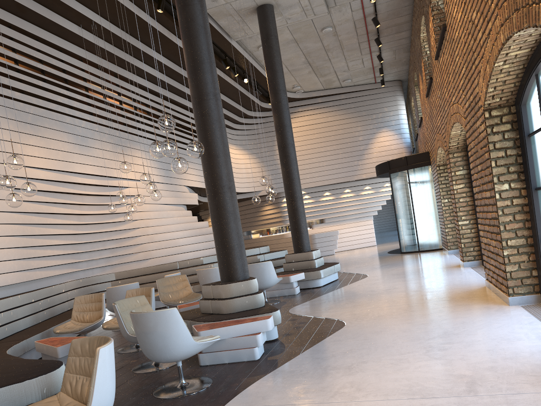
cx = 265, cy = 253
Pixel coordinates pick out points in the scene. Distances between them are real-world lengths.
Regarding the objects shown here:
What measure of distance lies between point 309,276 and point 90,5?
6.42m

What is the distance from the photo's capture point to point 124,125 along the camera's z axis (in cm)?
1051

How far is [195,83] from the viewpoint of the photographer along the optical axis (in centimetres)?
573

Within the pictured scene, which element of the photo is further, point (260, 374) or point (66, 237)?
point (66, 237)

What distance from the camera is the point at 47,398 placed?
2.96m

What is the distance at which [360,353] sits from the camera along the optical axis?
14.2ft

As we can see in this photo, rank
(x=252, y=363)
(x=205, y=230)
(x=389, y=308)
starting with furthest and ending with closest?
(x=205, y=230), (x=389, y=308), (x=252, y=363)

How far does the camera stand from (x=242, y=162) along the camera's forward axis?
1760 cm

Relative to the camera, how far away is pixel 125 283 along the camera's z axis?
33.6 ft

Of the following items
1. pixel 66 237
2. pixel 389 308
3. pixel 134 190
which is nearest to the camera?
pixel 389 308

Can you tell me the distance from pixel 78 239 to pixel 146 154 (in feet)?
9.57

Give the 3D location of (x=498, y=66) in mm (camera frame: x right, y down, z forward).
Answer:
(2237, -1787, 4466)

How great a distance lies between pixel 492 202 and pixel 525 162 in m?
0.59

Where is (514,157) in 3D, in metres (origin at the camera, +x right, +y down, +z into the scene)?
(2.74, -1.05, 5.12)

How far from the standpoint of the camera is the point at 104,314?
656cm

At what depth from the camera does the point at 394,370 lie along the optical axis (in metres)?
3.72

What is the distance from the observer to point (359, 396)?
328 cm

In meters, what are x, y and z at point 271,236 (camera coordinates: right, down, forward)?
(0.28, -0.70, 19.41)

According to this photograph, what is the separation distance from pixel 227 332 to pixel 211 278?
4080 millimetres

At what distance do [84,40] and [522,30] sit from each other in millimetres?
7992

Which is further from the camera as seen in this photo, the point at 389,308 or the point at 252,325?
the point at 389,308

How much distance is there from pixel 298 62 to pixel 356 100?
4.32 m

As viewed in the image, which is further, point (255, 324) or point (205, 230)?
point (205, 230)
